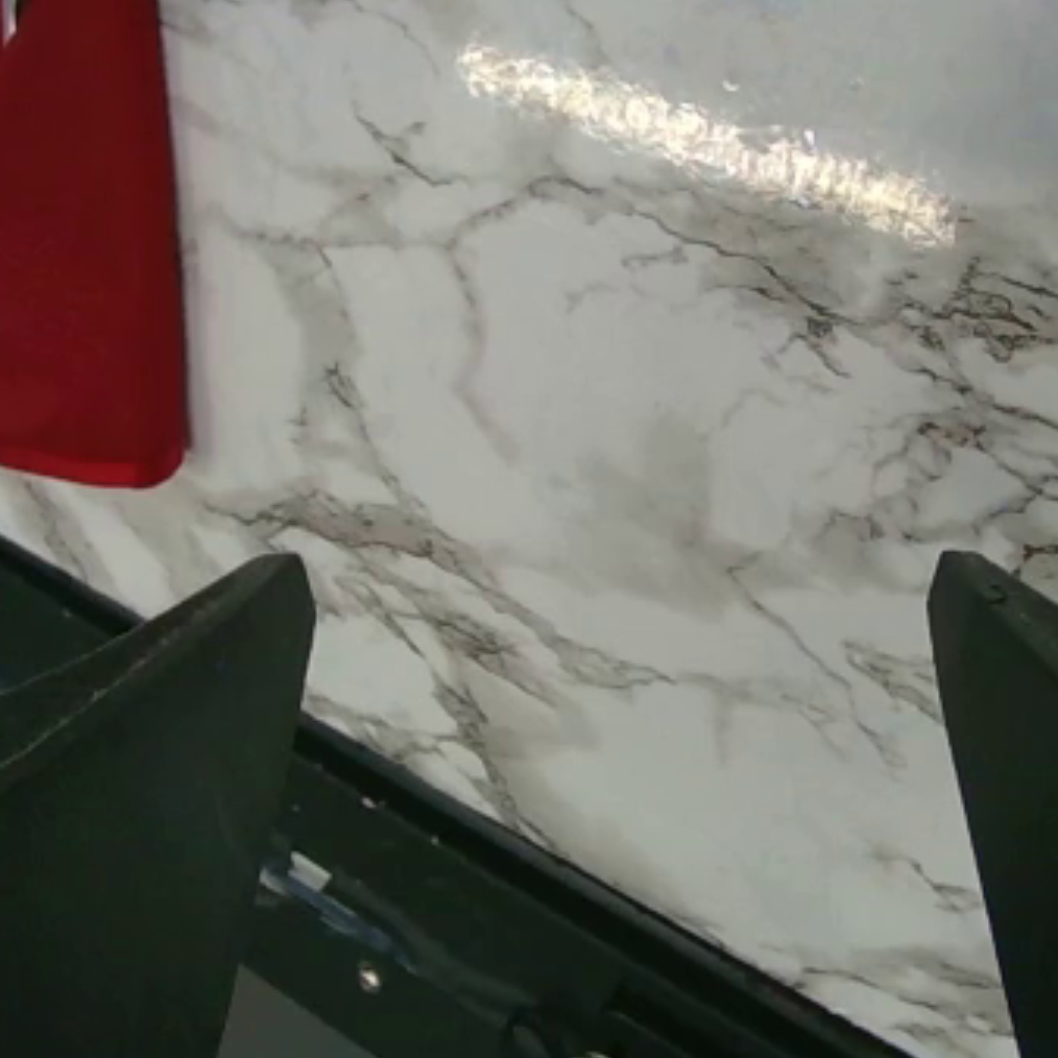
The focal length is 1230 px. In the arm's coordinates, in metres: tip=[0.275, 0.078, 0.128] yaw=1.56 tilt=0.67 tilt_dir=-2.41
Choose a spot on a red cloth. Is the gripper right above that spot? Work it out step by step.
Red cloth: at (54, 195)
Going straight down, the gripper lands at: (910, 317)
Offset right in the image ≈ -0.224 m
Offset up in the image ≈ 0.009 m
Image right, in the arm's axes = (cos(yaw), sin(yaw)) = (cos(1.56), sin(1.56)) = (0.011, 1.000)
Image up, in the arm's axes = (-sin(yaw), cos(yaw)) = (-1.000, 0.011)
Move = offset right × image right + offset up × image up = -0.224 × (0.011, 1.000) + 0.009 × (-1.000, 0.011) = (-0.011, -0.224) m
New position = tip + move = (0.275, 0.078) + (-0.011, -0.224) = (0.264, -0.146) m
Distance to move = √((-0.011)² + (-0.224)²) = 0.224 m
Lined up (within 0.02 m)? 0.224 ≥ 0.02, so no
